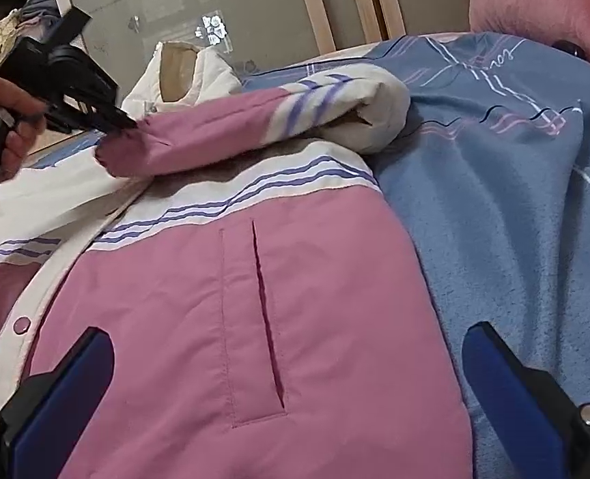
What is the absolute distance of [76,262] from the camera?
315 mm

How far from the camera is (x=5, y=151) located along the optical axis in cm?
29.8

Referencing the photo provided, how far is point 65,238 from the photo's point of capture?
1.230ft

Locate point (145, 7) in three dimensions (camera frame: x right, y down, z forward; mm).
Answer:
(-484, -740, 1144)

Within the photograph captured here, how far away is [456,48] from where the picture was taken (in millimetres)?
789

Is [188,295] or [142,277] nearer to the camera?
[188,295]

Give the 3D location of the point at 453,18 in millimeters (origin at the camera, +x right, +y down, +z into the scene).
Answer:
(508, -697, 1142)

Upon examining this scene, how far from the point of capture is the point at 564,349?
161 mm

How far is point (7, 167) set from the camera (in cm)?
30.0

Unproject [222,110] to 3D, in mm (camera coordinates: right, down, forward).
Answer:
(-70, -123, 387)

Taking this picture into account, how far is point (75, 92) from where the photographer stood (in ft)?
1.179

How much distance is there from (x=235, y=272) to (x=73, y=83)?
27.2 centimetres

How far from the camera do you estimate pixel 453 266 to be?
8.67 inches

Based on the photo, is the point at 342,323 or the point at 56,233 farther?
the point at 56,233

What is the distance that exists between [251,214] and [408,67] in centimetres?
62.6

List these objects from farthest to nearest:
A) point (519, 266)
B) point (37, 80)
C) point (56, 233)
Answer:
1. point (56, 233)
2. point (37, 80)
3. point (519, 266)

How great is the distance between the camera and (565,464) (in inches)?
2.37

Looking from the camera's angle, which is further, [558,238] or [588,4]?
[588,4]

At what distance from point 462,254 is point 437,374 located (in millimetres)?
83

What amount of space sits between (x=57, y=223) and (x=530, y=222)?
0.447 metres

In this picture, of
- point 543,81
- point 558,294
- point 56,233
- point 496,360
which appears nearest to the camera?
point 496,360

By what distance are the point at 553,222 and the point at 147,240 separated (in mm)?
275

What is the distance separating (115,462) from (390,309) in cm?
15.0
